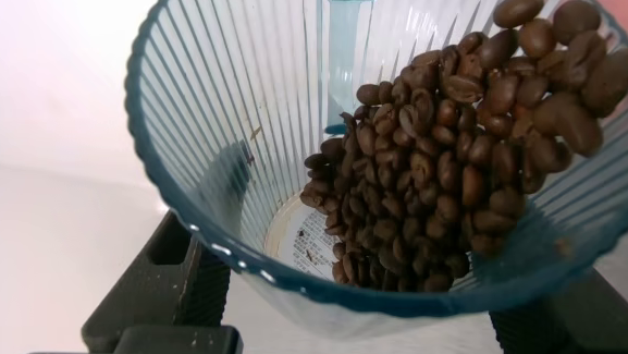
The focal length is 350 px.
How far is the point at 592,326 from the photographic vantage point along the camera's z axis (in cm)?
6.7

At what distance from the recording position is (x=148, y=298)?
2.79 inches

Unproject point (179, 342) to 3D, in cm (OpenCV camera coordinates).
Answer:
(-2.3, 2.9, 6.1)

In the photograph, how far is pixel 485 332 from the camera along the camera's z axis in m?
0.289

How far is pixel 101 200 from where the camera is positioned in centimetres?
98.8

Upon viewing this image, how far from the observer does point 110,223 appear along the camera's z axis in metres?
0.991

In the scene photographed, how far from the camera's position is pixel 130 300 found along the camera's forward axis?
70 millimetres

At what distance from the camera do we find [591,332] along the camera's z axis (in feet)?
0.218

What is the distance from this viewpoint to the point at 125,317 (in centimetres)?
6.7

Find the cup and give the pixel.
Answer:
(249, 142)

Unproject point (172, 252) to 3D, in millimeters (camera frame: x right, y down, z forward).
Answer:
(-33, 18, 83)

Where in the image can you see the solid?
(455, 151)
